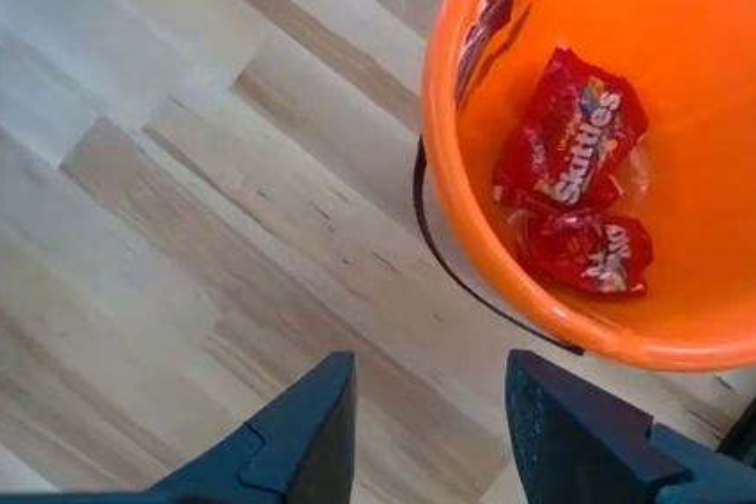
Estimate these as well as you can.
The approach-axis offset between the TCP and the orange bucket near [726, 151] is 0.17 m.
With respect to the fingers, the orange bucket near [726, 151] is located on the right.
